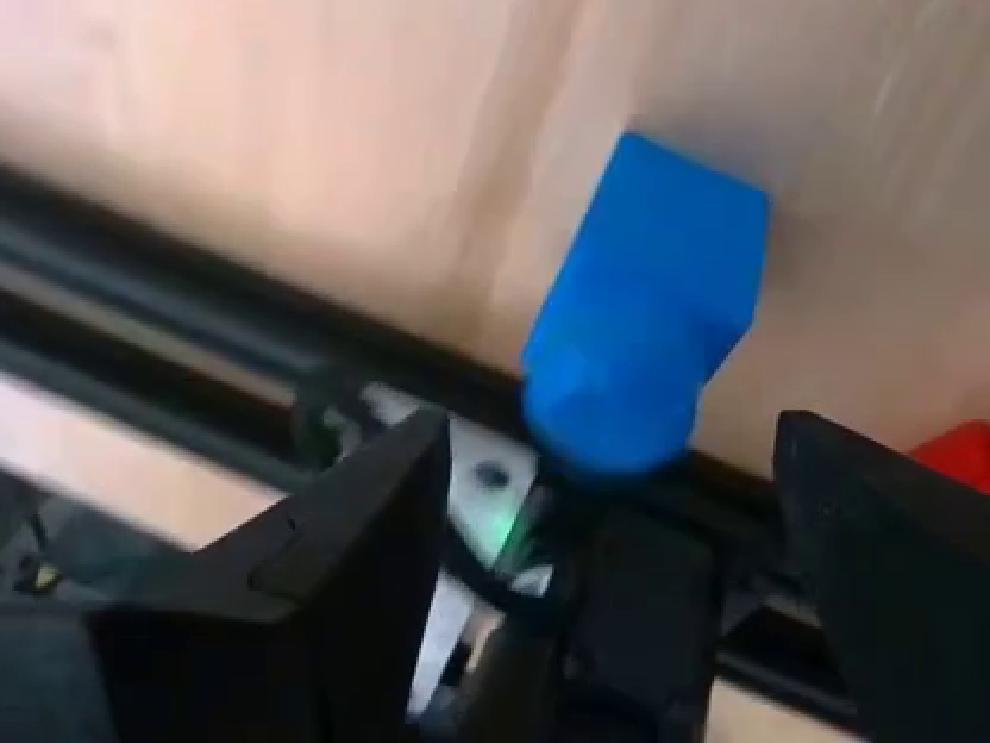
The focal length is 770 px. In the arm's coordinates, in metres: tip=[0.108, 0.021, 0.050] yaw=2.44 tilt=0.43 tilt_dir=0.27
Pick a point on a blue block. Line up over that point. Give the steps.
Blue block: at (646, 313)
Spot straight below the gripper: (668, 224)
Gap right in the picture ≈ 0.001 m
Gap up in the picture ≈ 0.016 m (measured in the arm's xy plane; from this camera angle, the point appears below the landing spot)
Picture right, in the arm's axes = (cos(yaw), sin(yaw)) = (cos(2.44), sin(2.44)) = (-0.764, 0.645)
Picture up, in the arm's axes = (-sin(yaw), cos(yaw)) = (-0.645, -0.764)
Move = gap right * picture right + gap up * picture up = 0.001 * (-0.764, 0.645) + 0.016 * (-0.645, -0.764) = (-0.011, -0.012) m
Target = tip + move = (0.108, 0.021) + (-0.011, -0.012) = (0.097, 0.009) m
Length of the move = sqrt((-0.011)^2 + (-0.012)^2) = 0.016 m
Lined up already (within 0.02 m)? 0.016 < 0.02, so yes
